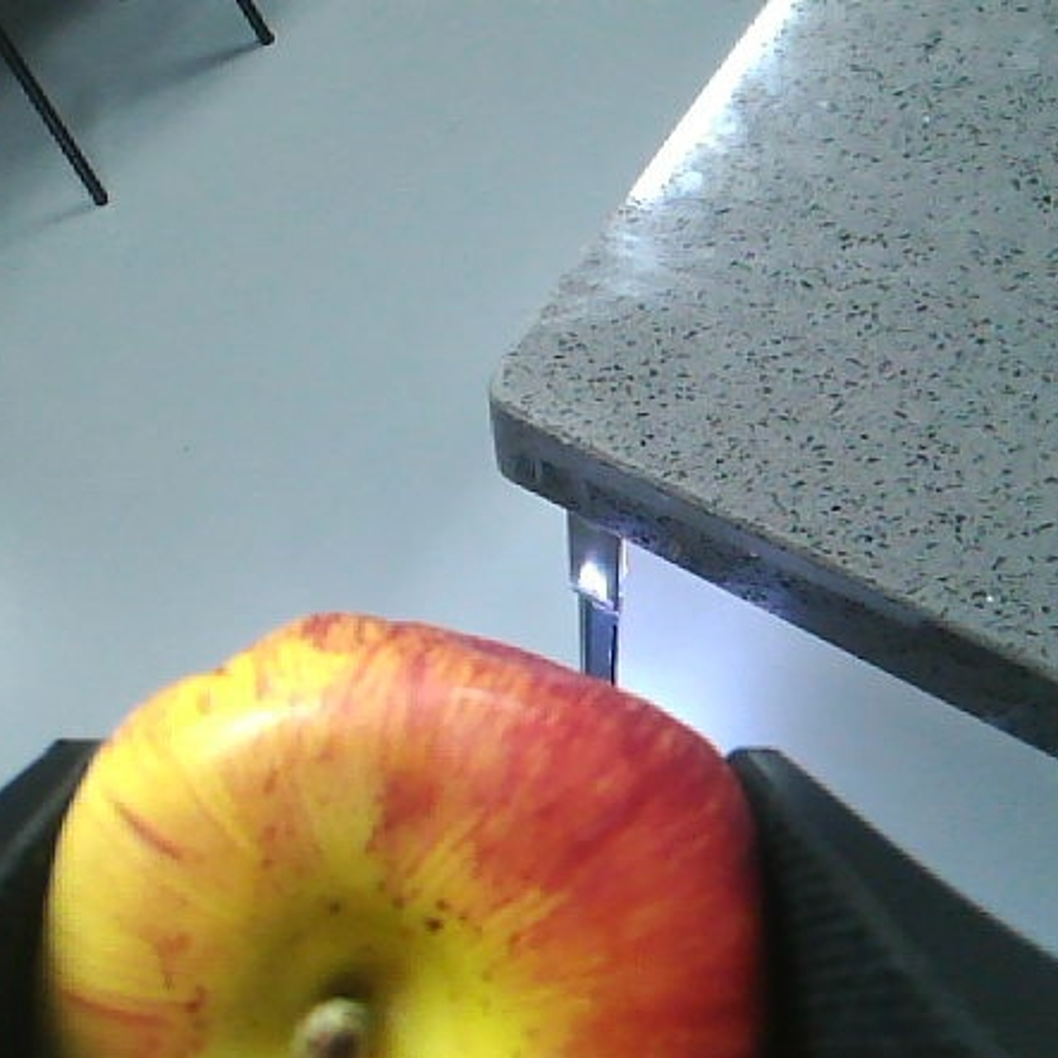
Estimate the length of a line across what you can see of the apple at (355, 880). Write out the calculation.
True span ≈ 5.8 cm
Edges: (51, 880), (755, 880)
Span in the image = 755 - 51 = 704 px
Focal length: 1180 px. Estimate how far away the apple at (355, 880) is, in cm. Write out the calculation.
Distance from the camera = focal length · true span / span in the image = 1180 · 5.8 / 704 = 9.7 cm
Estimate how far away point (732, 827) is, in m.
0.098
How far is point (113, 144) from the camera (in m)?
1.650
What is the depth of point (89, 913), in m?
0.094
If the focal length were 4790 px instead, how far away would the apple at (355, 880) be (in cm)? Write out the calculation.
Distance from the camera = focal length · true span / span in the image = 4790 · 5.8 / 704 = 39.5 cm
